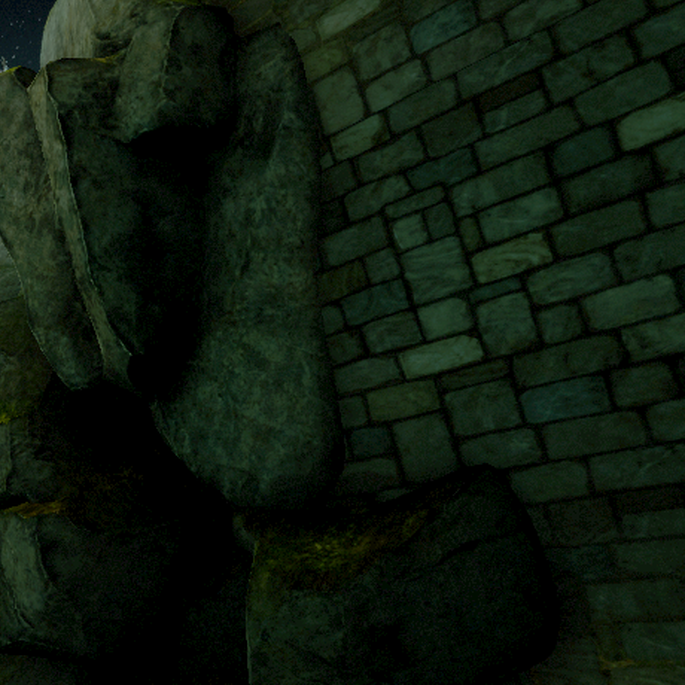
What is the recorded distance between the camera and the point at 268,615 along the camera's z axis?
519cm

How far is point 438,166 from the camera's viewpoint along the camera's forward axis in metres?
5.93

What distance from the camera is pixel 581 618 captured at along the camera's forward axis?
18.5 feet

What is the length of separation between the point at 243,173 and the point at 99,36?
3002 mm

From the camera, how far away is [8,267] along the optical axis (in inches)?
500

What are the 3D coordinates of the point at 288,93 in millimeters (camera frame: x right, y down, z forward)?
(-776, -3547, 6527)

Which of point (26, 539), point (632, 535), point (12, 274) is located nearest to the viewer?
point (632, 535)

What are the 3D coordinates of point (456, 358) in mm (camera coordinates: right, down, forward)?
(1414, 178, 5995)

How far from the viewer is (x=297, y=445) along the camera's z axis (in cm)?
668

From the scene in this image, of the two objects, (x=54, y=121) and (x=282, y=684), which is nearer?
(x=282, y=684)

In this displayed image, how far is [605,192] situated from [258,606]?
5.92m

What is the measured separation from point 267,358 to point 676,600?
5.43 metres

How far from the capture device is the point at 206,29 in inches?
260

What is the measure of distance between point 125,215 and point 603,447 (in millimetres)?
6715

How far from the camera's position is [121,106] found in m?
6.46

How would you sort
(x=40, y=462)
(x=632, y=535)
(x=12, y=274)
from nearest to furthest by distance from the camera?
(x=632, y=535)
(x=40, y=462)
(x=12, y=274)

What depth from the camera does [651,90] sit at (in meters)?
5.03

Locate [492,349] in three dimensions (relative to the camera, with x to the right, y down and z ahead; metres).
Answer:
(1.81, 0.06, 5.83)

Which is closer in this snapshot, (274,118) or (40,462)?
(274,118)

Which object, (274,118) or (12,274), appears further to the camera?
(12,274)

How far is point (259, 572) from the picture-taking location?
5597 millimetres

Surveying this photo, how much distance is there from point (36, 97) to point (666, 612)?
10.2 meters

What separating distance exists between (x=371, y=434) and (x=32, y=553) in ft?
17.7
